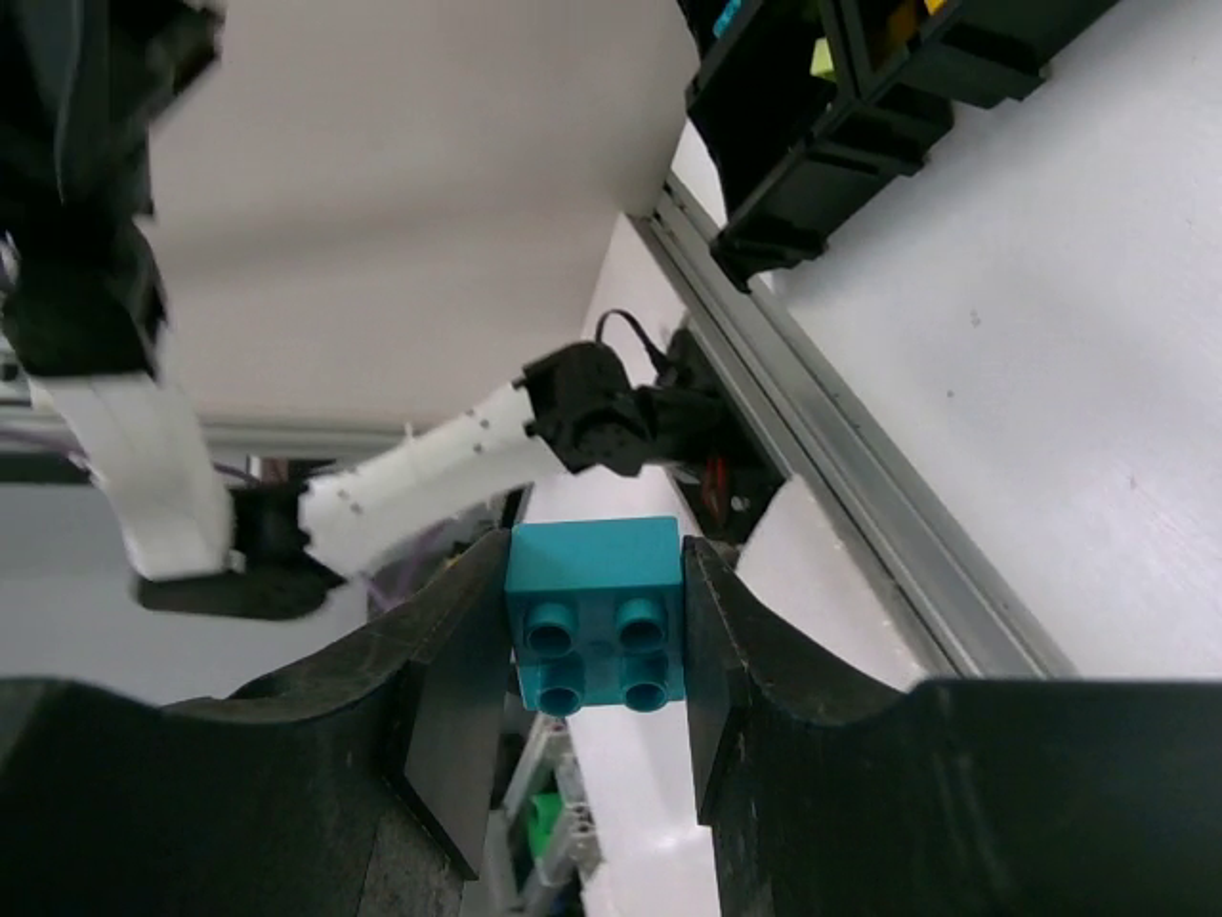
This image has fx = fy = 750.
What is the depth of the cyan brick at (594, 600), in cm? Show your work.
Physical span ≈ 3.5 cm
Edge pixels: (591, 519), (600, 706)
Span in the image = √((600 - 591)² + (706 - 519)²) = 187 px
Distance = focal length · physical span / span in the image = 750 · 3.5 / 187 = 14.0 cm
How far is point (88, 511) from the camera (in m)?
2.673
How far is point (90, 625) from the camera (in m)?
2.508
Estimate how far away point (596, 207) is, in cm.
76.9
